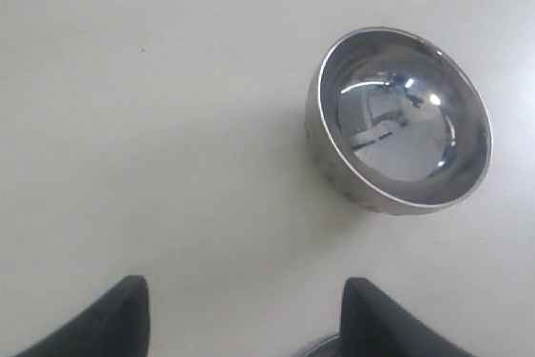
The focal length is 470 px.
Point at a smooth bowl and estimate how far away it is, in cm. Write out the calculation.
Location: (399, 133)
Edge pixels: (306, 120), (488, 120)
Span in pixels = 488 - 306 = 182 px
True span ≈ 13.0 cm
Distance from the camera = focal length · true span / span in pixels = 470 · 13.0 / 182 = 33.6 cm
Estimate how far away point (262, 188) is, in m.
0.337
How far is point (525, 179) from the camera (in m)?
0.409
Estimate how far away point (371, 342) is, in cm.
10.0
